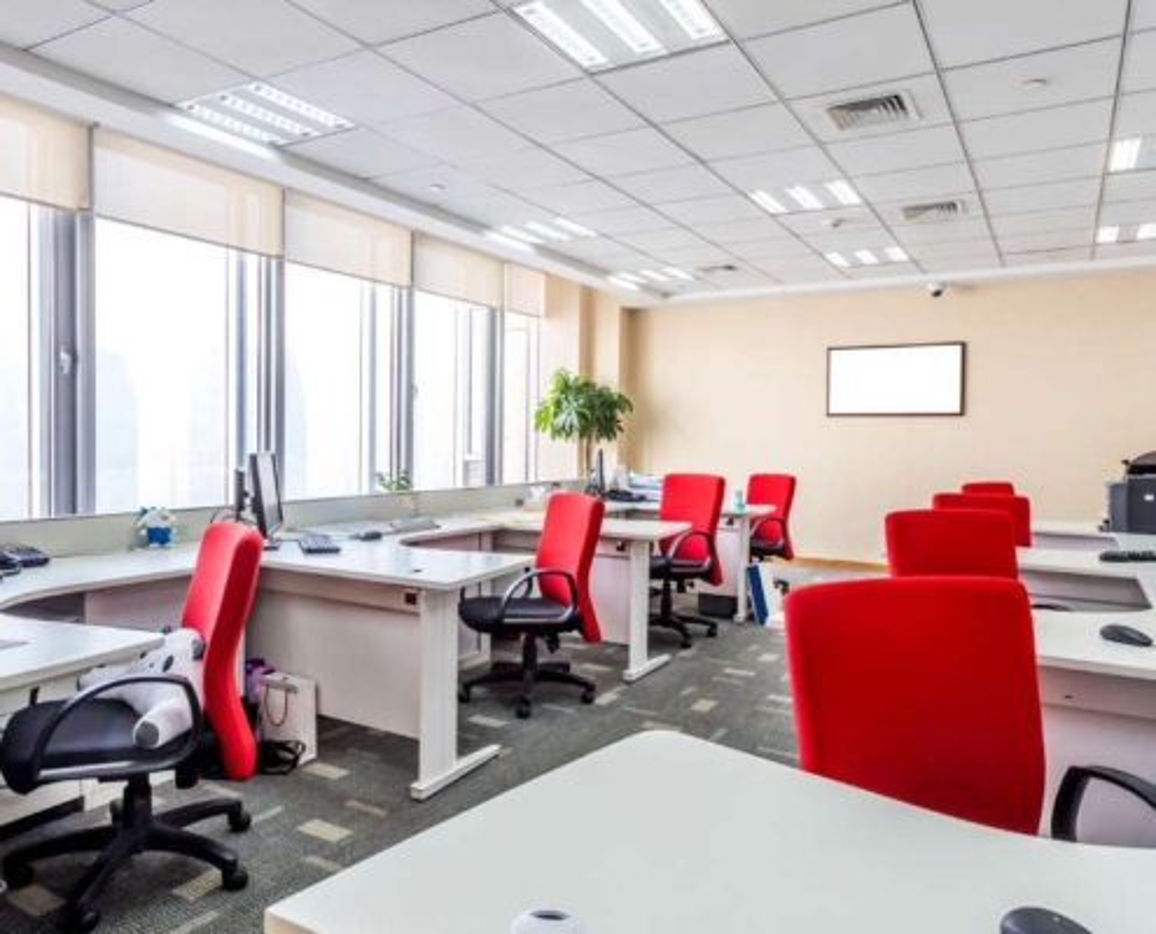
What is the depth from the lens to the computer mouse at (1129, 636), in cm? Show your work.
Edges: (1099, 630), (1153, 640)
Actual size across the line of sight ~ 13.5 cm
Size in the image = sqrt((1153 - 1099)**2 + (640 - 630)**2) = 55 px
Focal length ~ 820 px
Distance = focal length * actual size / size in the image = 820 * 13.5 / 55 = 201.3 cm
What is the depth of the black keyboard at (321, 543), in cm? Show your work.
Edges: (298, 544), (339, 544)
Actual size across the line of sight ~ 18.2 cm
Size in the image = 339 - 298 = 41 px
Distance = focal length * actual size / size in the image = 820 * 18.2 / 41 = 364.0 cm
